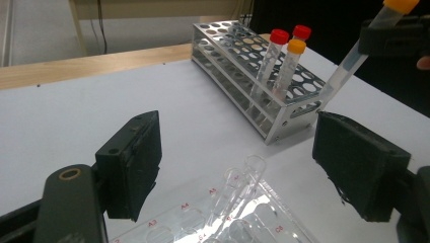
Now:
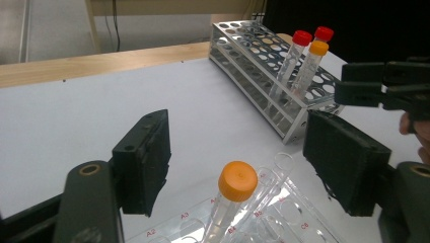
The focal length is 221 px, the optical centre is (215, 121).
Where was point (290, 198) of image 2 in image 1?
[265, 201]
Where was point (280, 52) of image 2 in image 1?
[261, 51]
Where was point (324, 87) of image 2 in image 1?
[304, 86]
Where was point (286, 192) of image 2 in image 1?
[261, 195]
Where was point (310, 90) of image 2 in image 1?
[292, 89]
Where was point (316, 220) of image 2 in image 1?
[292, 222]
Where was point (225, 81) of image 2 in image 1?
[208, 82]
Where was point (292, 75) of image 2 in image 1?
[273, 74]
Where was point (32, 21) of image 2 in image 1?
[15, 26]
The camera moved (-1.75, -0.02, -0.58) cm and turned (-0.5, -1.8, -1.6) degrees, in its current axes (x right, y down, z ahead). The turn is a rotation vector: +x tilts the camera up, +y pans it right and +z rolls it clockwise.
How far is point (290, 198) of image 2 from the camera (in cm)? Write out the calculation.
Match in image 1: (265, 201)
Lens distortion: small
Without the rotation = (265, 201) rotated by (0.5, 1.8, 1.6) degrees = (270, 201)
Parallax in x = 270 - 290 = -20 px
Pixels from centre = 270 - 215 = 55 px
Depth = (focal length * move right - pixels from centre * move ahead) / parallax = (221 * (-1.75) - 55 * (-0.58)) / (-20) = (-386.75 - (-31.9)) / (-20) = -354.85 / (-20) = 17.7 cm
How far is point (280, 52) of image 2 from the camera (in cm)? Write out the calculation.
Match in image 1: (261, 51)
Lens distortion: small
Without the rotation = (261, 51) rotated by (0.5, 1.8, 1.6) degrees = (270, 50)
Parallax in x = 270 - 280 = -10 px
Pixels from centre = 270 - 215 = 55 px
Depth = (focal length * move right - pixels from centre * move ahead) / parallax = (221 * (-1.75) - 55 * (-0.58)) / (-10) = (-386.75 - (-31.9)) / (-10) = -354.85 / (-10) = 35.5 cm
